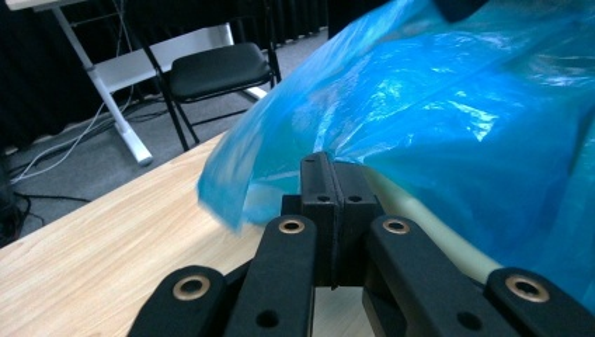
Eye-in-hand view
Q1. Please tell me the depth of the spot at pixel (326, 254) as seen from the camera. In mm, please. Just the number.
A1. 85

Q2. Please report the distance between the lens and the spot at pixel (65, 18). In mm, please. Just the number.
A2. 1330

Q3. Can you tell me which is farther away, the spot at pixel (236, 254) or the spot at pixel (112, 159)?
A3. spot at pixel (112, 159)

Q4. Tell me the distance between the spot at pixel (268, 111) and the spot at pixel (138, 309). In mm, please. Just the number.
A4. 243

